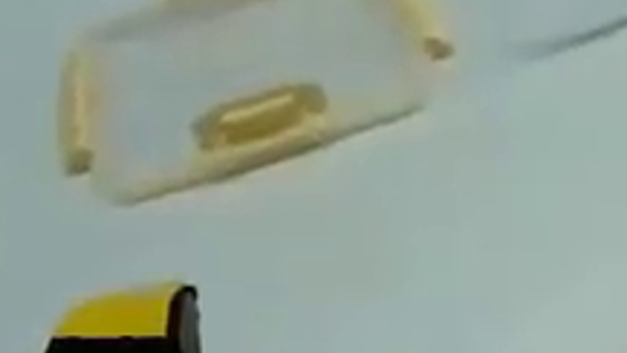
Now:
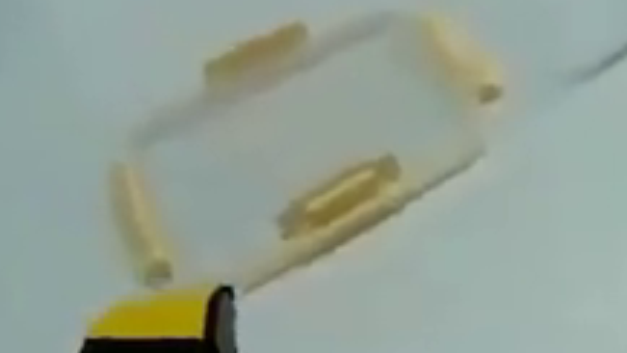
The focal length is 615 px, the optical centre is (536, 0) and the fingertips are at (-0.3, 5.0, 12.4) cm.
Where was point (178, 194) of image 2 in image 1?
[120, 92]
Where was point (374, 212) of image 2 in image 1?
[297, 142]
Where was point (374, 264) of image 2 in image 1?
[291, 194]
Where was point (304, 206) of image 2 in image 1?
[220, 117]
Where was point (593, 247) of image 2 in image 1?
[516, 219]
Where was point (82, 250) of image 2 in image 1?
[24, 135]
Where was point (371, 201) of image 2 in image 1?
[293, 129]
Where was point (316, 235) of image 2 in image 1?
[233, 152]
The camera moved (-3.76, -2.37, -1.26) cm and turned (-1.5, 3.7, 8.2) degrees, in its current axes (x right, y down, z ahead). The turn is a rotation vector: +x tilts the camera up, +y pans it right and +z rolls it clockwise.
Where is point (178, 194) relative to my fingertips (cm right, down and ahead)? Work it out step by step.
Same point in image 1: (120, 92)
Lens distortion: too large to triangulate
Depth ≈ 25.1 cm
Right of the camera ≈ -17.4 cm
Down from the camera ≈ 9.4 cm
From the fingertips = (right, down, depth) - fingertips = (-17.4, 9.4, 25.1) - (-0.3, 5.0, 12.4) = (-17.1, 4.4, 12.7) cm
Between the fingers? no
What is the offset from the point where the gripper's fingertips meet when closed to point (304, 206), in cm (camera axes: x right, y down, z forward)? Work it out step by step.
Same point in image 1: (220, 117)
Lens distortion: too large to triangulate
Depth ≈ 22.9 cm
Right of the camera ≈ -9.5 cm
Down from the camera ≈ 8.4 cm
From the fingertips = (right, down, depth) - fingertips = (-9.5, 8.4, 22.9) - (-0.3, 5.0, 12.4) = (-9.2, 3.4, 10.5) cm
Between the fingers? no
